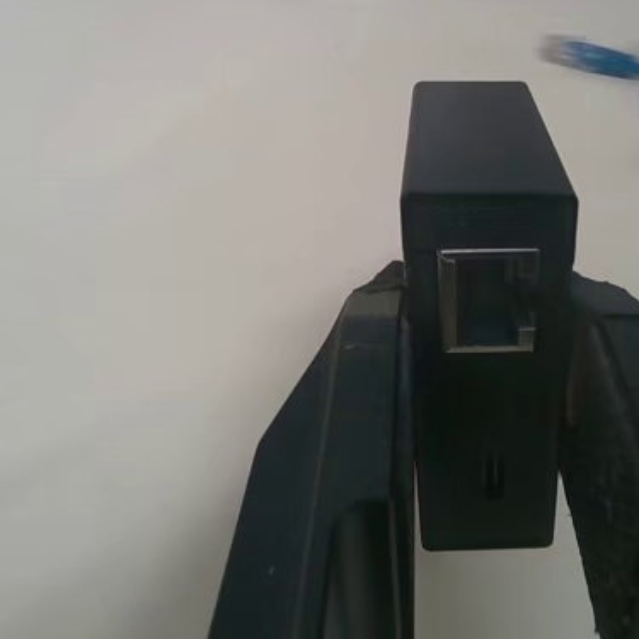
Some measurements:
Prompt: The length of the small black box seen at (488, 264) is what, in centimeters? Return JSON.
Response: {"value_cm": 6.9}

